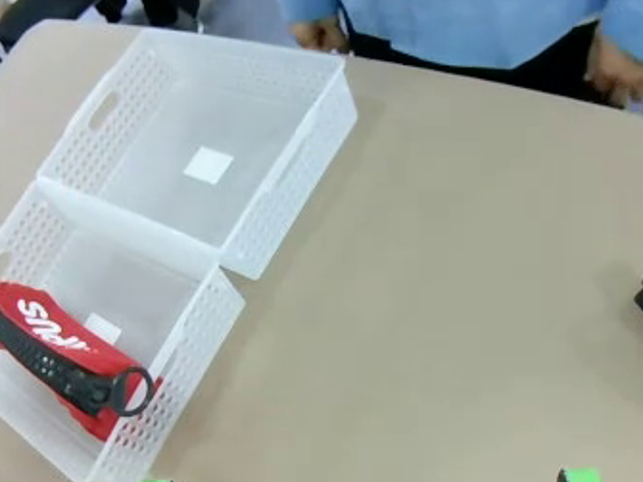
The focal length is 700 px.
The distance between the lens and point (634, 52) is 56.5 cm.
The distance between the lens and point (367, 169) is 63.6 cm.
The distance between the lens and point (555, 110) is 59.1 cm.
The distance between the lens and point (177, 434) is 57.5 cm.
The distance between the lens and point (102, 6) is 258.9 cm.
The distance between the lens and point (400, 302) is 55.7 cm.
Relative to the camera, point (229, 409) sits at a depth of 56.8 cm.
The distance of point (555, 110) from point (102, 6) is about 241.4 cm.
